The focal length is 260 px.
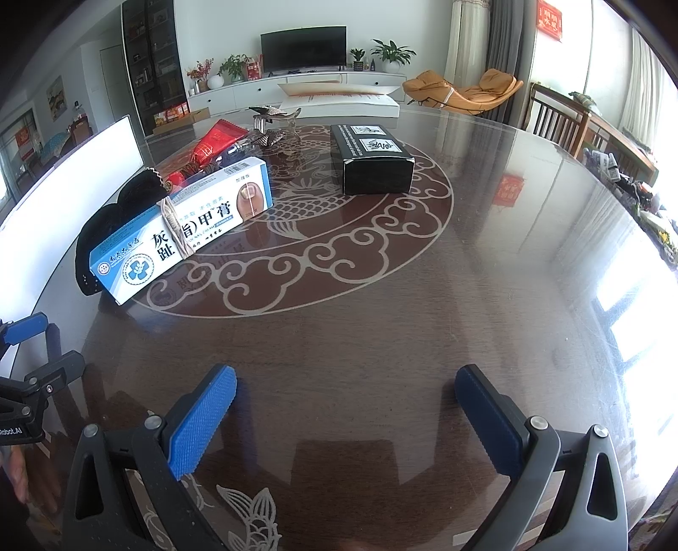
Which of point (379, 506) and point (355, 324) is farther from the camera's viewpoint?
point (355, 324)

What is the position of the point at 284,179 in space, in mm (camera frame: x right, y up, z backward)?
(-54, 104, -223)

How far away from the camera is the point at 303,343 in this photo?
124 millimetres

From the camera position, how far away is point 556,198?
0.752 feet

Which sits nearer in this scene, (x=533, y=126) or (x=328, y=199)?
(x=328, y=199)

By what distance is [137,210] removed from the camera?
153 millimetres

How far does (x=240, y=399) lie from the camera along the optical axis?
10.6 cm

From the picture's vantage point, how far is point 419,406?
0.10m

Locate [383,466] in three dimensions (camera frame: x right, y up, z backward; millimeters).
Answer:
(17, -72, -89)

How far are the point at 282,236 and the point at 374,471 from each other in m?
0.15

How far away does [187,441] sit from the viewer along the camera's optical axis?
0.198ft

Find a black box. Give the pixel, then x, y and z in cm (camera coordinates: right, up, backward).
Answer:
(373, 159), at (2.3, 9.9, -17.8)

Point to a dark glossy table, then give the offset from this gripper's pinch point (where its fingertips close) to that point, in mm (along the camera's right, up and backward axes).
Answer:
(382, 322), offset (19, 20, -2)

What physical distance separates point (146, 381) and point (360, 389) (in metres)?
0.12

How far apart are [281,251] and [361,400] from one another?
104 mm

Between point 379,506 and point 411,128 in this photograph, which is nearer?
point 379,506

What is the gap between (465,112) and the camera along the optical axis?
1478mm

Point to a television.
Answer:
(303, 51)

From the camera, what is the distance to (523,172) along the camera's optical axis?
0.26m

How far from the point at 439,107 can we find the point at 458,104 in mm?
145
